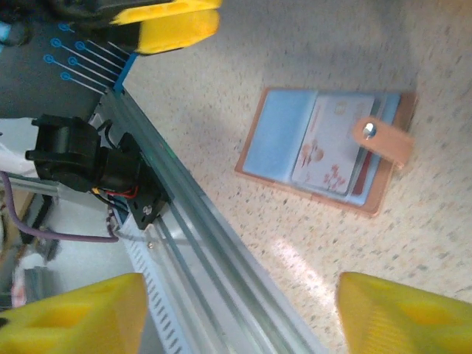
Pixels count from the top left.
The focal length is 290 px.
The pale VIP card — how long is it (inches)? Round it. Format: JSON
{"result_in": 3}
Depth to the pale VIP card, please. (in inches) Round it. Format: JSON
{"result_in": 10}
